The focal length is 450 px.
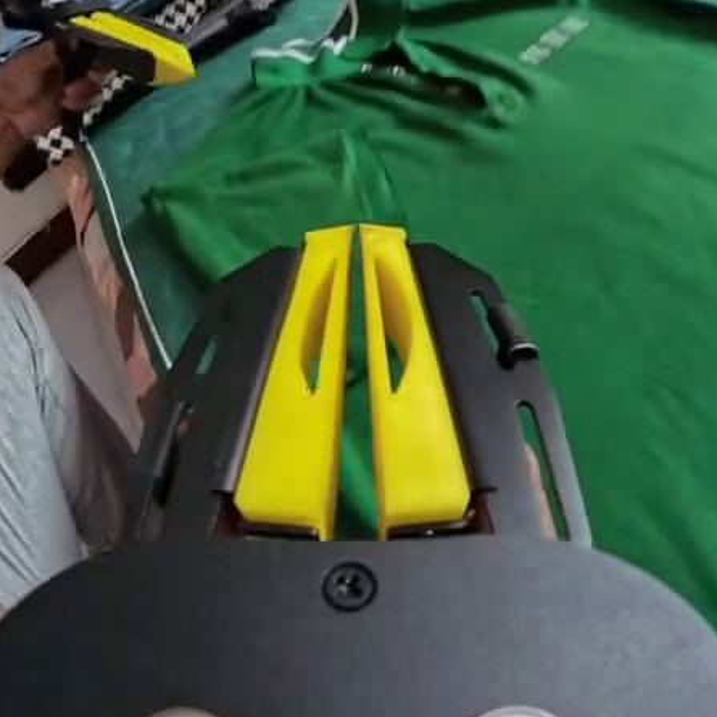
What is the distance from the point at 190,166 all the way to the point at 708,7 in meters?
0.557

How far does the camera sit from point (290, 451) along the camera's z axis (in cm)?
7.4

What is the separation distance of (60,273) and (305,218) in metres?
1.262

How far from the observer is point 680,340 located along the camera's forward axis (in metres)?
0.217

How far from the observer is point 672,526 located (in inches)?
7.30

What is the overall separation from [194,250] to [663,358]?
325mm

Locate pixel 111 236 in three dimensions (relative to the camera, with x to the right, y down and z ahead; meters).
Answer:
(-0.244, -0.108, 0.394)

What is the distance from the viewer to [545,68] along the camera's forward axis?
32.1 cm

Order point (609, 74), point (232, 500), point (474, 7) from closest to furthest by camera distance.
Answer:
point (232, 500) → point (609, 74) → point (474, 7)

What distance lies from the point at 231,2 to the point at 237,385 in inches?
26.94

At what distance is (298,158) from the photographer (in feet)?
1.137

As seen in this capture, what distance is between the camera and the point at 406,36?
398 mm

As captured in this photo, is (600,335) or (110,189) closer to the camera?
(600,335)

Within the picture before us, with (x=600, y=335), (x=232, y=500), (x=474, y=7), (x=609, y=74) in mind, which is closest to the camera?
(x=232, y=500)

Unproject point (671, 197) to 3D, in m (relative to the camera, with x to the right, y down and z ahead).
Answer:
(0.210, -0.095, 0.244)

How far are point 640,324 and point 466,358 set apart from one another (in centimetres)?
20.1

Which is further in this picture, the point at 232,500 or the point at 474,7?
the point at 474,7

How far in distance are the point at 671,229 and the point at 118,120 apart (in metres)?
0.679

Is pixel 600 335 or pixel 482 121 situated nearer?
pixel 600 335

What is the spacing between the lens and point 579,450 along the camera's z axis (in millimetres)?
217

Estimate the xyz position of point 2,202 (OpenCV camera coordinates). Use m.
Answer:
(-1.026, -0.375, 1.002)

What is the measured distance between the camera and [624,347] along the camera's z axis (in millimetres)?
227

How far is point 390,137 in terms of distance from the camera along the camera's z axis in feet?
1.108
